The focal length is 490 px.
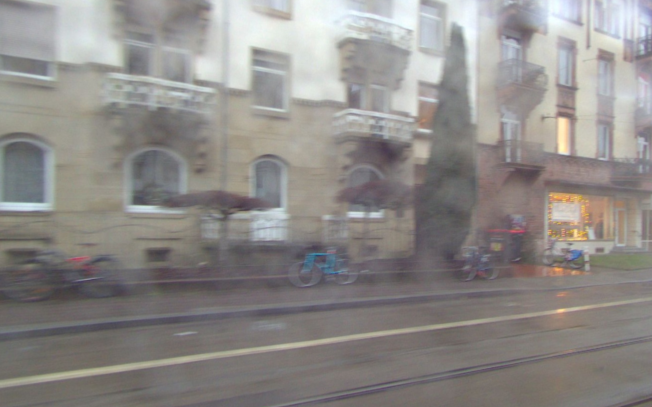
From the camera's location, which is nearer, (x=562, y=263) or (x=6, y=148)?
(x=6, y=148)

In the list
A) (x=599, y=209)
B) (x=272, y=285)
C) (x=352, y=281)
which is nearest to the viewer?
(x=272, y=285)

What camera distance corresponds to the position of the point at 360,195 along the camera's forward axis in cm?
1388

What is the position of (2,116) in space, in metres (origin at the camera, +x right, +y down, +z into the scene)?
(-8.88, -2.29, 14.01)

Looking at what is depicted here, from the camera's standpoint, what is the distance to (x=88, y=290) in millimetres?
9236

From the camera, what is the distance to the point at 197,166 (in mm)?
15921

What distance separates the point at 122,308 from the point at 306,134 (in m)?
11.5

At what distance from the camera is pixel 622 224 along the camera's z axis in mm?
29075

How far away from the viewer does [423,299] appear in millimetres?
10066

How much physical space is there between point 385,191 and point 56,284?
9412 millimetres

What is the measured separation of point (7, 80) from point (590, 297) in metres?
16.0

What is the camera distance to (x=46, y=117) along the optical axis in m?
14.5

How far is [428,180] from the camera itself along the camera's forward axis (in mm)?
14773

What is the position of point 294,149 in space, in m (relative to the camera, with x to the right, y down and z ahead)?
(-1.16, -1.91, 18.19)

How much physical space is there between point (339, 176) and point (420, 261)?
5402 millimetres

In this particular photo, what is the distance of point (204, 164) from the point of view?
639 inches

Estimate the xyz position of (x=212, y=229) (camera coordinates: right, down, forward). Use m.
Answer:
(-3.53, 0.78, 15.47)

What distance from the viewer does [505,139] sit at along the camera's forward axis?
23.8 m

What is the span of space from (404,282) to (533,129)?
1611 centimetres

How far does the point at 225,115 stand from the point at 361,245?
6337mm

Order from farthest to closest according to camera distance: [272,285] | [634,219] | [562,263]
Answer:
[634,219] → [562,263] → [272,285]

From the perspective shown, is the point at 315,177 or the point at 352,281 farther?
the point at 315,177

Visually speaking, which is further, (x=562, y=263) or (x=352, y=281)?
(x=562, y=263)
